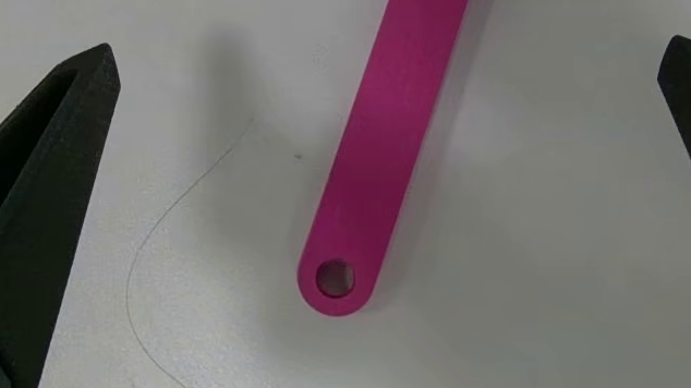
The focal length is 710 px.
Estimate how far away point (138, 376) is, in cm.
16.6
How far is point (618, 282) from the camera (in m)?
0.162
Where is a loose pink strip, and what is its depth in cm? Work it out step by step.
Pixel: (408, 59)
Opposite edges: (373, 46), (447, 72)
Size in the image = √((447 − 373)² + (72 − 46)²) = 78 px
Real size ≈ 1.8 cm
Distance = focal length × real size ÷ size in the image = 710 × 1.8 ÷ 78 = 16.4 cm
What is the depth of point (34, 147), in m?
0.100
